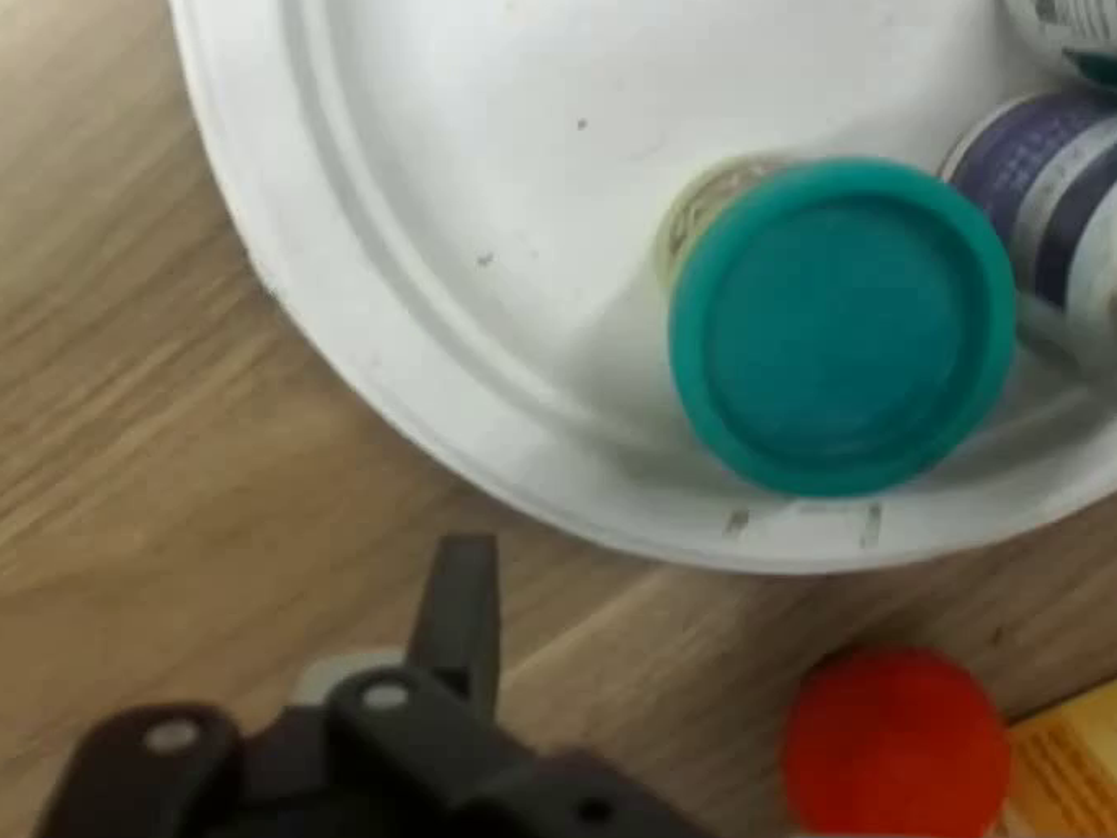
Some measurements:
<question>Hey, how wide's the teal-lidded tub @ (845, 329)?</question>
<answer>5.1 centimetres</answer>
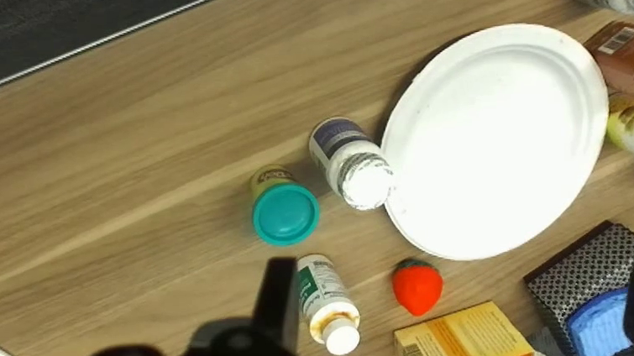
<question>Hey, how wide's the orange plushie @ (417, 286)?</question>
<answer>4.8 centimetres</answer>
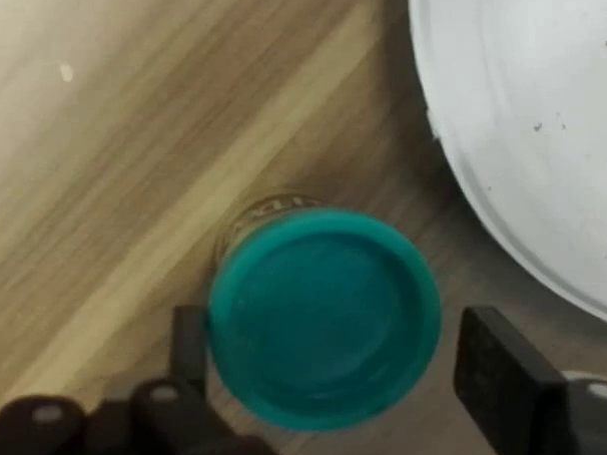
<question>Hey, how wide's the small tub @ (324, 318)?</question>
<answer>5.1 centimetres</answer>
